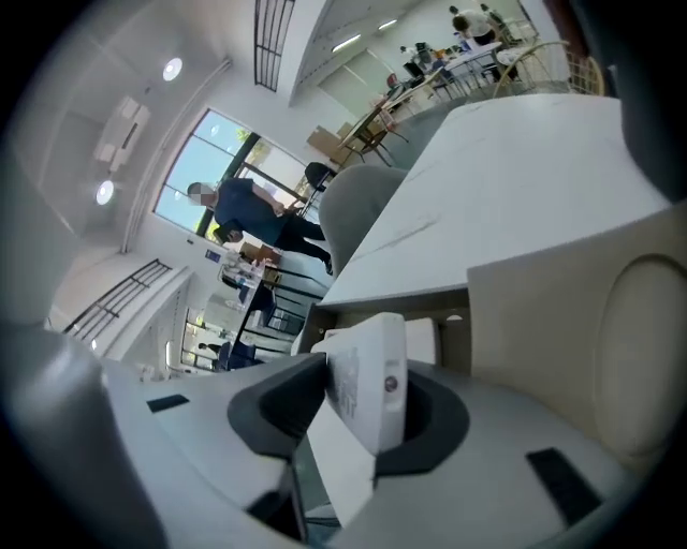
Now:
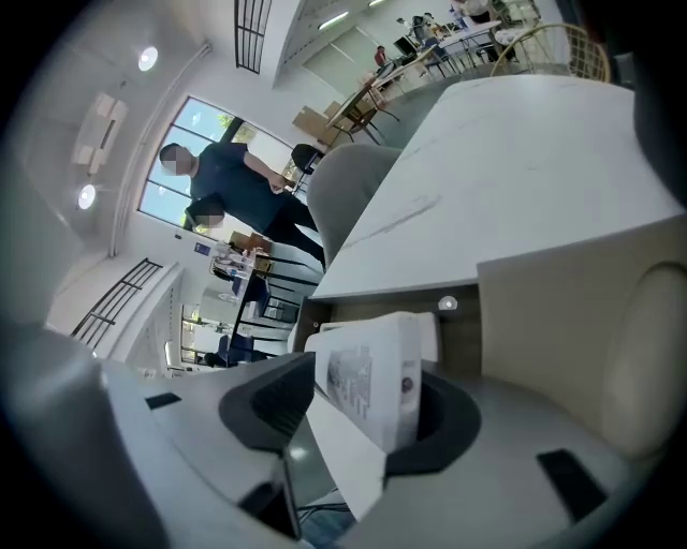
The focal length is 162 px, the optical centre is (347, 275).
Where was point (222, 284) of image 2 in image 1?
[230, 291]
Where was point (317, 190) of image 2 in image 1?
[328, 205]
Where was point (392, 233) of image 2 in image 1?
[397, 247]
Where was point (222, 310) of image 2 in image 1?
[227, 317]
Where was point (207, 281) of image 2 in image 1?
[215, 287]
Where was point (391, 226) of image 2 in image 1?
[396, 241]
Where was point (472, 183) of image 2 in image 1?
[471, 202]
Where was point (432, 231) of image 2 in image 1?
[433, 245]
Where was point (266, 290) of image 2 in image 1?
[272, 300]
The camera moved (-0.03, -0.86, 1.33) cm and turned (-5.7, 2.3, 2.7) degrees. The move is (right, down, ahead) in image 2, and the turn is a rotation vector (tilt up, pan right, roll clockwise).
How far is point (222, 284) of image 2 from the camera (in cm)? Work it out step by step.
Same point in image 1: (230, 291)
Lens distortion: too large to triangulate
Depth ~ 416.6 cm
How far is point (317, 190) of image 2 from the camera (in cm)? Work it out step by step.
Same point in image 1: (328, 205)
Lens distortion: too large to triangulate
Depth ~ 44.5 cm
